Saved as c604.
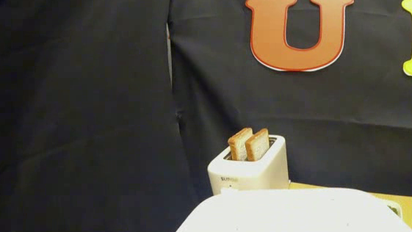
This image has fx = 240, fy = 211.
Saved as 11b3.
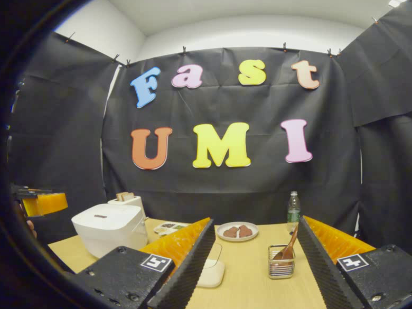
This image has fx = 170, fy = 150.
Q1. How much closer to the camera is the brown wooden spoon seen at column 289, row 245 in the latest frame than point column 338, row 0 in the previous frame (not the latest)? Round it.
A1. 12 centimeters

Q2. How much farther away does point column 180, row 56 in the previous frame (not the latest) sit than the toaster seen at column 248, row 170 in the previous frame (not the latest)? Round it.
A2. 37 centimeters

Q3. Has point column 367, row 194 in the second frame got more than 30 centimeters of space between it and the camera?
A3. Yep

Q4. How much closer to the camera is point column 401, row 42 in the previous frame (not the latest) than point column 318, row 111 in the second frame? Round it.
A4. 47 centimeters

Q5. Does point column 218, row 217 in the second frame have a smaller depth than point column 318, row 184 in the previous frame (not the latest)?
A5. Nope

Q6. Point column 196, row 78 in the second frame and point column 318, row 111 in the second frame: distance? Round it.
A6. 91 centimeters

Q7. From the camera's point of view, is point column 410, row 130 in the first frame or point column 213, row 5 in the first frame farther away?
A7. Point column 213, row 5 in the first frame

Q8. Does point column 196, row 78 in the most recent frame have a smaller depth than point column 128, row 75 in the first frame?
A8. Nope

